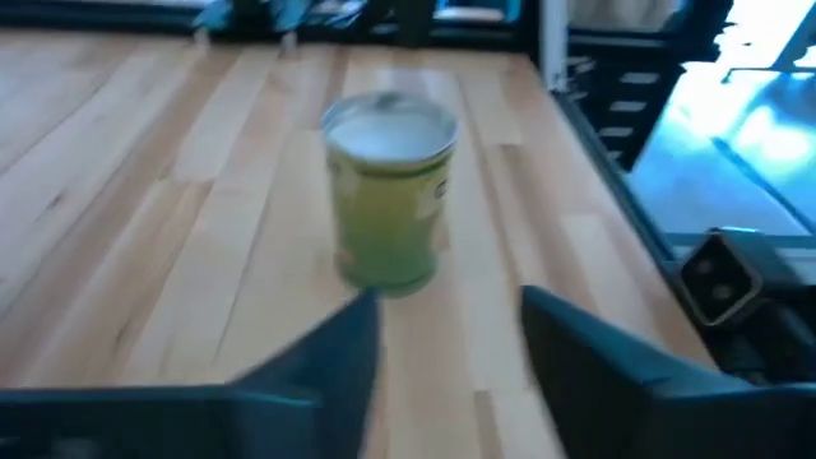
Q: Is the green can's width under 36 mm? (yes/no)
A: No
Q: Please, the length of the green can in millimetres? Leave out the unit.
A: 114
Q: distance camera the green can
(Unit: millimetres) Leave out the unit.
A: 204
